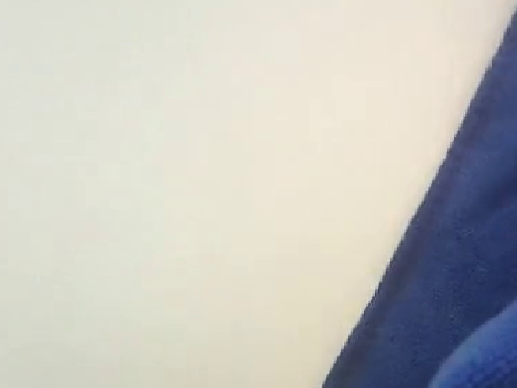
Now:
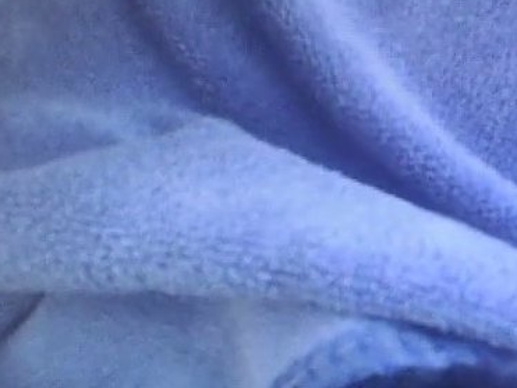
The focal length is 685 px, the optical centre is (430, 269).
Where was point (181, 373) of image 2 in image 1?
out of view
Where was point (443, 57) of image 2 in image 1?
out of view
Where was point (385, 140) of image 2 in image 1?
out of view
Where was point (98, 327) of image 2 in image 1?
out of view
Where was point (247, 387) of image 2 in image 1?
out of view
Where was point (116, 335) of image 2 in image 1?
out of view
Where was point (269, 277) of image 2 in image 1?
out of view
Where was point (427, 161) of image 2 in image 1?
out of view
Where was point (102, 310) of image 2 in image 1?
out of view
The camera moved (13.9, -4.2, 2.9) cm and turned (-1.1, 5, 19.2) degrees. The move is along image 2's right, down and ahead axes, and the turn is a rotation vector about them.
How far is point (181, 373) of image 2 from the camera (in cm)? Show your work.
Match in image 1: out of view, so can't triangulate
Depth by eye ≈ 11.5 cm
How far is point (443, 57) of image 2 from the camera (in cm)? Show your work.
Match in image 1: out of view, so can't triangulate
Depth by eye ≈ 11.4 cm
